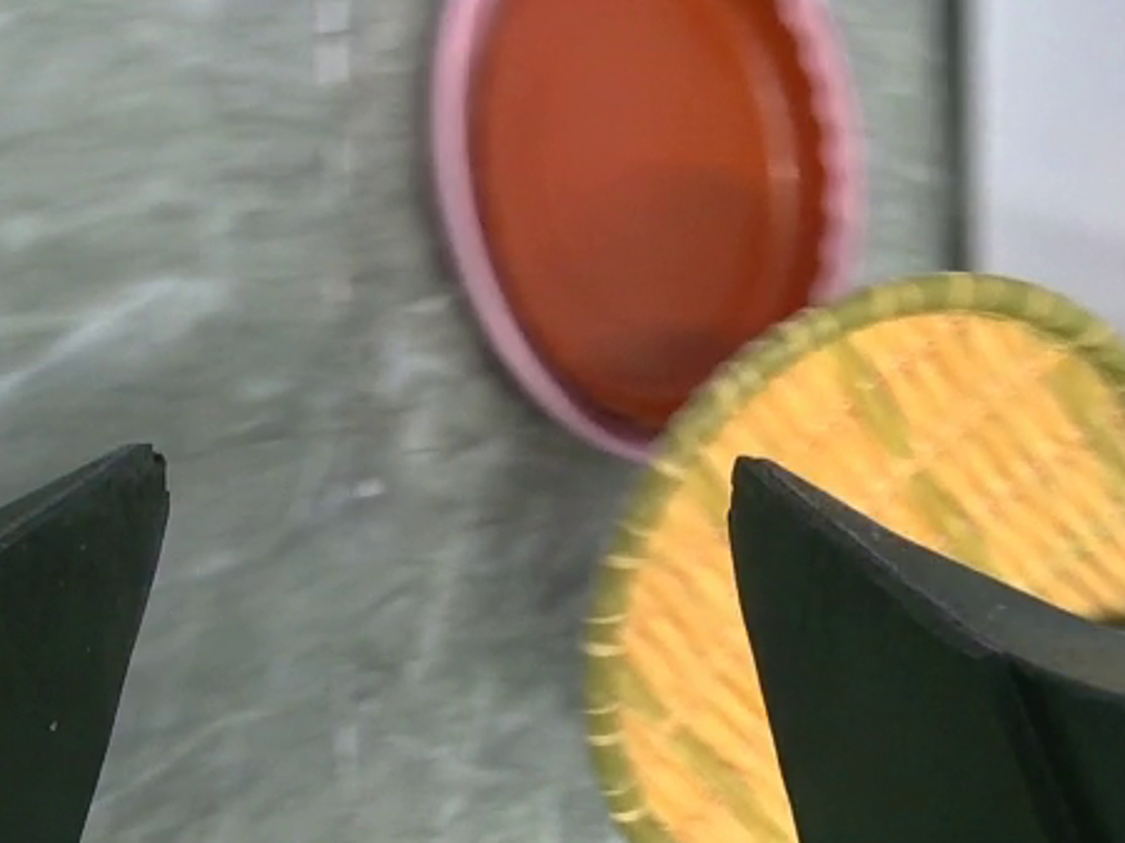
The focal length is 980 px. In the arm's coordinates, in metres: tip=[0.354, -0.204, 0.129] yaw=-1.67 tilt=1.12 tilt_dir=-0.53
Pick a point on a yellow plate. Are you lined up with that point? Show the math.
Yellow plate: at (974, 412)
Going straight down, the gripper lands at: (160, 455)
Error right in the image ≈ 0.157 m
Error up in the image ≈ 0.012 m
Image right, in the arm's axes = (cos(yaw), sin(yaw)) = (cos(-1.67), sin(-1.67)) = (-0.099, -0.995)
Image up, in the arm's axes = (-sin(yaw), cos(yaw)) = (0.995, -0.099)
Move = error right · image right + error up · image up = 0.157 · (-0.099, -0.995) + 0.012 · (0.995, -0.099) = (-0.004, -0.157) m
New position = tip + move = (0.354, -0.204) + (-0.004, -0.157) = (0.350, -0.361) m
Length of the move = √((-0.004)² + (-0.157)²) = 0.157 m
Lined up (within 0.02 m)? 0.157 ≥ 0.02, so no
